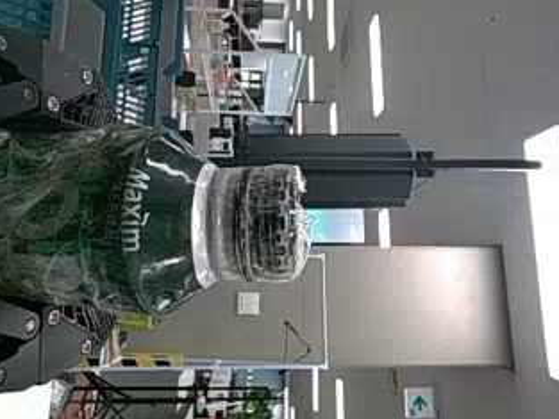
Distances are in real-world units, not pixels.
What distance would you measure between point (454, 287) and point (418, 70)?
2.198 metres

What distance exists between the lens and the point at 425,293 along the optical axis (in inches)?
91.75

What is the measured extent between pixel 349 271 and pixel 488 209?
1.027 meters

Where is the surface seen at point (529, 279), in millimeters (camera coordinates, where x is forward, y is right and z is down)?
(2155, 1358, 379)

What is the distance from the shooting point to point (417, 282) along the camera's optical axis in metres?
2.340

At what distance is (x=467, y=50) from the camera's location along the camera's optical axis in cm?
282.6

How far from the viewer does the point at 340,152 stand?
1.663 metres

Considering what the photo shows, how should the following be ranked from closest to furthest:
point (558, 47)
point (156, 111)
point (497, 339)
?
point (156, 111) < point (558, 47) < point (497, 339)

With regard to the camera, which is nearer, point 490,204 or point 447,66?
point 490,204

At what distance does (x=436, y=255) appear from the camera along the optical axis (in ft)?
7.808

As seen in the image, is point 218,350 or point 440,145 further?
point 440,145

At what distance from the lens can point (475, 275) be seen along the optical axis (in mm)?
2370

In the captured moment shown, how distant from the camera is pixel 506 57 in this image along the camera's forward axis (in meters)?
2.382

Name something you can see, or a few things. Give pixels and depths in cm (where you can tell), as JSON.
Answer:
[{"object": "crate", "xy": [143, 50], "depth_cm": 66.3}, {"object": "bottle", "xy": [70, 216]}]

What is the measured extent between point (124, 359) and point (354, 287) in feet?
4.395

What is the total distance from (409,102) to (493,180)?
158.3 cm

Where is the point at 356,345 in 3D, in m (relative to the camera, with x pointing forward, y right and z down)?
(2.253, 0.440, 0.782)

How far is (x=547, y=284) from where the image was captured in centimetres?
195.6
